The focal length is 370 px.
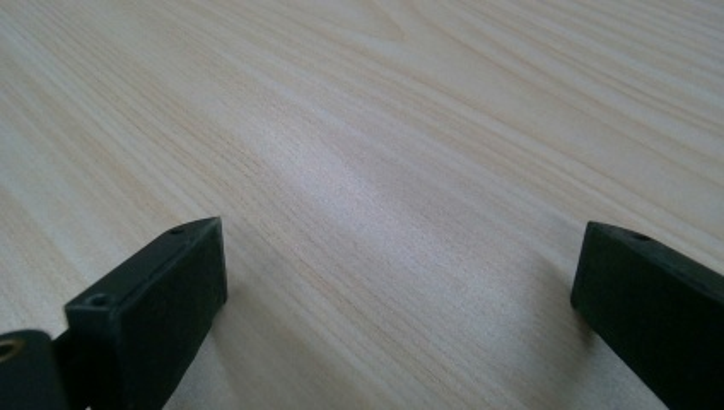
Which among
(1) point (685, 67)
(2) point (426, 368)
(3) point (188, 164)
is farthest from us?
(1) point (685, 67)

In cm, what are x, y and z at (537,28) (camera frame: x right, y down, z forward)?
(7.0, -7.1, 14.8)

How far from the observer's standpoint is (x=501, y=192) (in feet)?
0.370

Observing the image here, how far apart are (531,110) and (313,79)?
7.8cm

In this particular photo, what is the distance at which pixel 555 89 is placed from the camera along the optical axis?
0.133 m

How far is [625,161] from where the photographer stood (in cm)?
11.8

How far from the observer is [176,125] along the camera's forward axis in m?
0.125

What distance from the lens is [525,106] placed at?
129mm

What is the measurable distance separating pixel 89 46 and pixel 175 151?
0.220ft

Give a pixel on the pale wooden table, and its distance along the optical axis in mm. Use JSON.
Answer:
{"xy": [385, 128], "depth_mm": 124}

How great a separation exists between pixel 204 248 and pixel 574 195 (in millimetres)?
104

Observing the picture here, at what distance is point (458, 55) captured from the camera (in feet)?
0.461

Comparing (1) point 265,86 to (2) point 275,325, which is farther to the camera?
(1) point 265,86

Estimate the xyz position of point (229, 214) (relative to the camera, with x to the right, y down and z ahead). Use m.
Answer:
(-0.039, 0.003, 0.109)

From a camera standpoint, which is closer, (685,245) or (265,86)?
(685,245)

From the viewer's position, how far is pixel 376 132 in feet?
0.404

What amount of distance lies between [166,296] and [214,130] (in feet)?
0.250

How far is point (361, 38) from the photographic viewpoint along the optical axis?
0.145 meters
